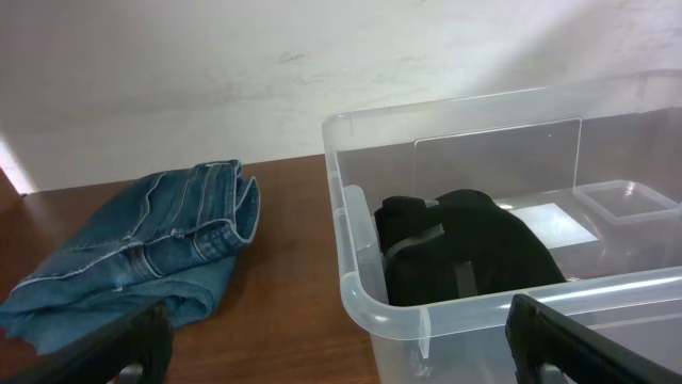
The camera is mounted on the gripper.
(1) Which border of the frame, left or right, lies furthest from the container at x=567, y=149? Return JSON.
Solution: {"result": "left"}
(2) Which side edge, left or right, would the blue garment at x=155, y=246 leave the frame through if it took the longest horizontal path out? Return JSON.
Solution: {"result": "right"}
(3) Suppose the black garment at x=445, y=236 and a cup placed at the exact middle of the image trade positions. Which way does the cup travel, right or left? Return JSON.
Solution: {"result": "right"}
